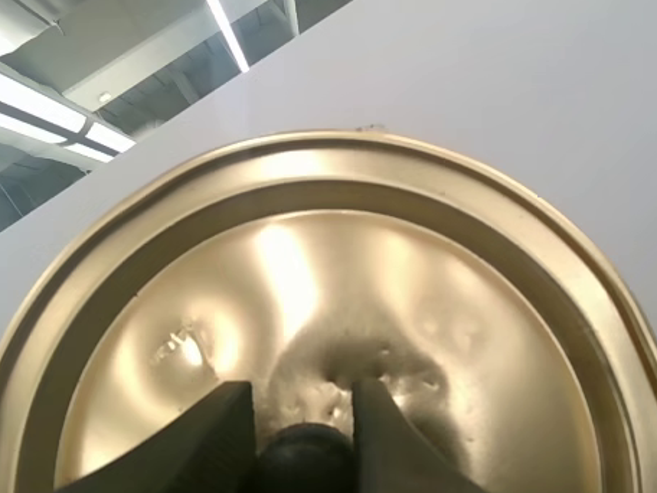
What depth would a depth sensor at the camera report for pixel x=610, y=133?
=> about 33.0 centimeters
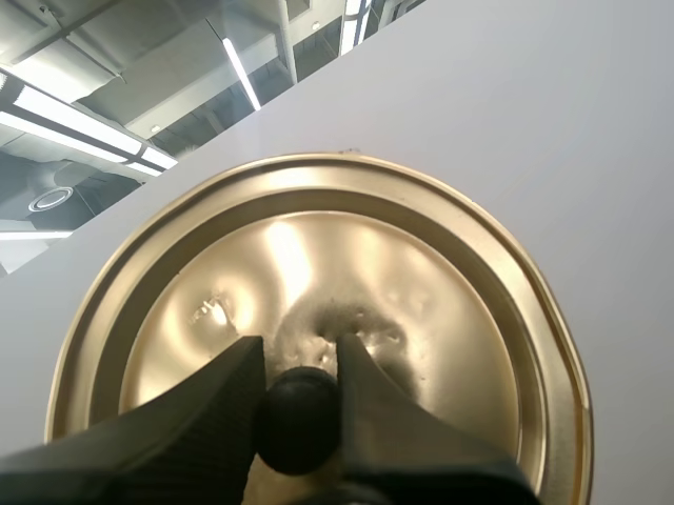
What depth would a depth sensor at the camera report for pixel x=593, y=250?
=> about 31.0 centimeters
